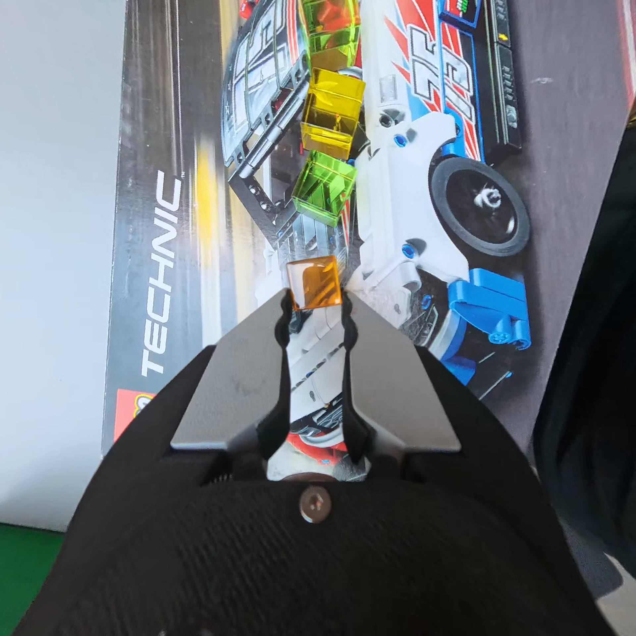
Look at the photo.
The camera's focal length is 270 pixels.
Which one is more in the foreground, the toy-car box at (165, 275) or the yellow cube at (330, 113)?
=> The yellow cube, by the look of it.
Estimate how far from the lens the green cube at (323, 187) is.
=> Somewhere near 5.4 inches.
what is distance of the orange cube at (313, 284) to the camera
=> 5.3 inches from the camera.
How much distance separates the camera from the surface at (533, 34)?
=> About 5.3 inches from the camera.
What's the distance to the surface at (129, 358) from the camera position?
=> About 6.3 inches.
